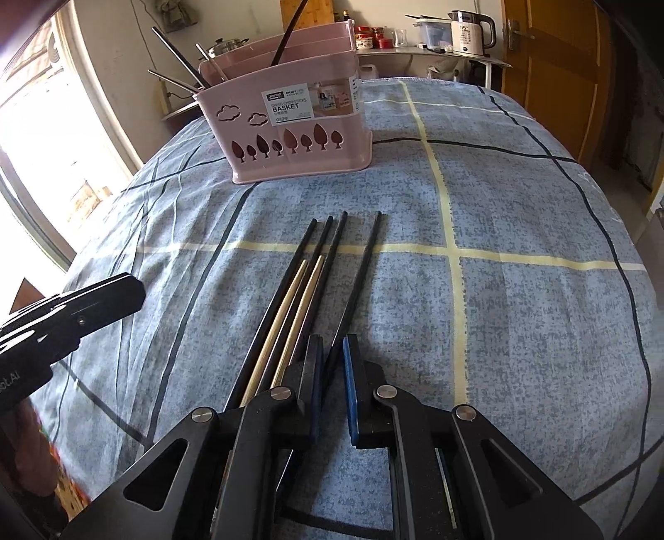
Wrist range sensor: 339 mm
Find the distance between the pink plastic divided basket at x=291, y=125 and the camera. Measured from the camera, the pink plastic divided basket at x=291, y=125 is 7.4 in away.
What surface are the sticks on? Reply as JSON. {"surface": "table covered with a blue-grey checked cloth"}
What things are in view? A pink basket, black and light-coloured sticks, a cloth-covered table, black gripper jaws, a kettle, jars and a door are in view.
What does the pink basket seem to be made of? Plastic
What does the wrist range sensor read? 339 mm
